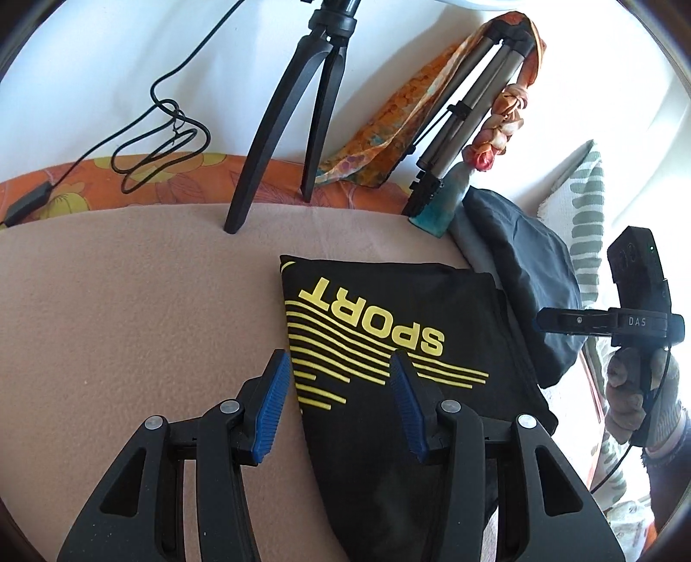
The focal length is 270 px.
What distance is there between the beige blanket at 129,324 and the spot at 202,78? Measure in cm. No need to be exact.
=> 22 centimeters
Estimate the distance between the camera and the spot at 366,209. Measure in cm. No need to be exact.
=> 30 centimeters
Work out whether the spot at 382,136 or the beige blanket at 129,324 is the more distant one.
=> the spot at 382,136
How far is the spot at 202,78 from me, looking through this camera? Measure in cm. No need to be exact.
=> 17 centimeters
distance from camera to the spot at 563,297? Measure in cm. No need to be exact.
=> 30 centimeters
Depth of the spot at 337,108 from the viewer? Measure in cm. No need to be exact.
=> 25 centimeters
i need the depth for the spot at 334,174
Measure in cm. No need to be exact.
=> 28 centimeters
